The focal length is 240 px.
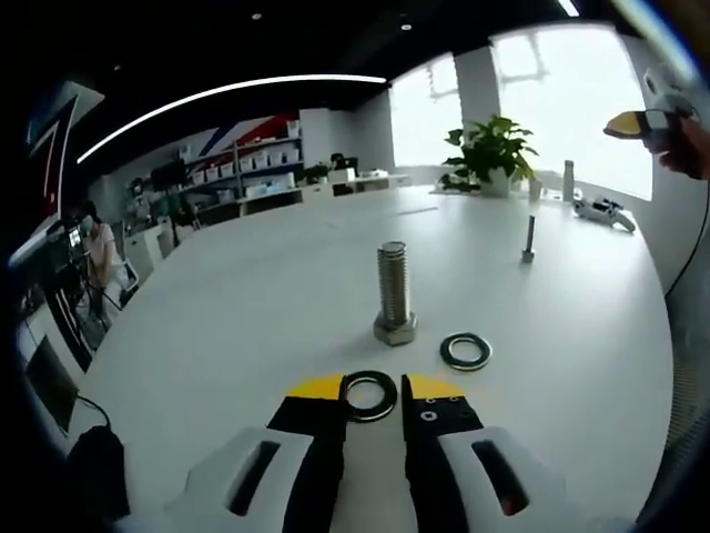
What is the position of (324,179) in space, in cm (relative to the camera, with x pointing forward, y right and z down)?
(311.3, -65.6, -129.9)

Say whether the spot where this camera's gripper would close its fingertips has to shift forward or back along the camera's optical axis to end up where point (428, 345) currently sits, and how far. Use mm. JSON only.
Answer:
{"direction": "forward", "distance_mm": 23}

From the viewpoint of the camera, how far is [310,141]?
4665mm

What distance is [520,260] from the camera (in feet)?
0.835

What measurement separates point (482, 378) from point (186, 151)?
19.132ft

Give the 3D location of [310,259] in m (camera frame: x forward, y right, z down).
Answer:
(0.318, -0.084, -0.016)

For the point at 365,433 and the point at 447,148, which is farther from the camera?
the point at 447,148

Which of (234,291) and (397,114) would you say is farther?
(397,114)

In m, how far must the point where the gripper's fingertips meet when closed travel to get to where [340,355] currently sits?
0.029

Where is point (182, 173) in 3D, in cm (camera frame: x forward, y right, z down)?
(248.4, -286.8, -148.0)

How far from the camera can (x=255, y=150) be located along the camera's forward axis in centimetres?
418.5

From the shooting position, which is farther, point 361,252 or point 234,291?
point 361,252

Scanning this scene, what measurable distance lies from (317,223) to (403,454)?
0.502 meters

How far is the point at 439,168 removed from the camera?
3.198 metres

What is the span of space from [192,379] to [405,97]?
4538 mm

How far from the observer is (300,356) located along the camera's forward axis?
14.7 centimetres

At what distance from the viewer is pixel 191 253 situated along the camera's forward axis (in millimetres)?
445

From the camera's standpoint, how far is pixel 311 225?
0.513 meters

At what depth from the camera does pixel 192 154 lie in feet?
11.833

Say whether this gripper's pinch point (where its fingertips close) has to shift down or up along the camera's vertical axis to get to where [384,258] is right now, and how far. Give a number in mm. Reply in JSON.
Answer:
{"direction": "up", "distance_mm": 58}

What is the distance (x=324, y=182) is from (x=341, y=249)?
10.154 ft

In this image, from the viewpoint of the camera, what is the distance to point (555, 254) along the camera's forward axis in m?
0.259

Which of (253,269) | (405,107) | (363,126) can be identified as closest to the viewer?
(253,269)

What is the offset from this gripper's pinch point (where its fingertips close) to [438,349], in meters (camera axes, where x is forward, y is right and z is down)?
(0.020, 0.047, 0.001)

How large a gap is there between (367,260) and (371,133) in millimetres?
5265

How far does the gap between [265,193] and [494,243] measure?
296.3cm

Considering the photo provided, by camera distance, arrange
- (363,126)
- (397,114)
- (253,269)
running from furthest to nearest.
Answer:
(363,126) > (397,114) > (253,269)
